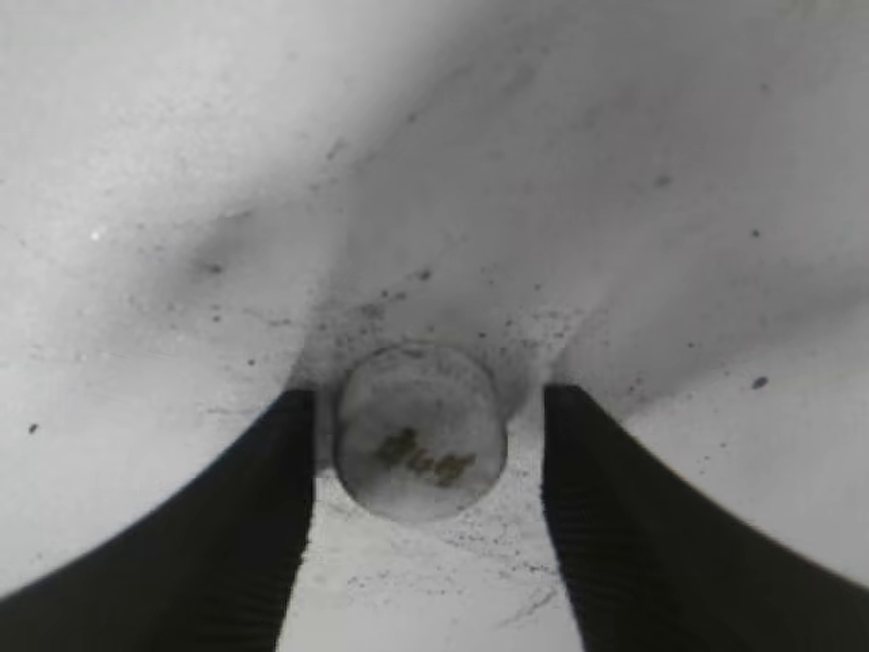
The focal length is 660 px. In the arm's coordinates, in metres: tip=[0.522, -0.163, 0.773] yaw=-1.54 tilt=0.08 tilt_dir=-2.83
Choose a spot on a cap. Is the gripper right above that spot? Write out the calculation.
Cap: pixel (418, 432)
Spot straight below the gripper: (431, 440)
Offset right in the image ≈ -0.003 m
Offset up in the image ≈ 0.013 m
Image right, in the arm's axes = (cos(yaw), sin(yaw)) = (cos(-1.54), sin(-1.54)) = (0.031, -1.000)
Image up, in the arm's axes = (-sin(yaw), cos(yaw)) = (1.000, 0.031)
Move = offset right × image right + offset up × image up = -0.003 × (0.031, -1.000) + 0.013 × (1.000, 0.031) = (0.013, 0.003) m
Goal = tip + move = (0.522, -0.163) + (0.013, 0.003) = (0.535, -0.160) m
Length of the move = √(0.013² + 0.003²) = 0.013 m
Lined up (within 0.02 m)? 0.013 < 0.02, so yes
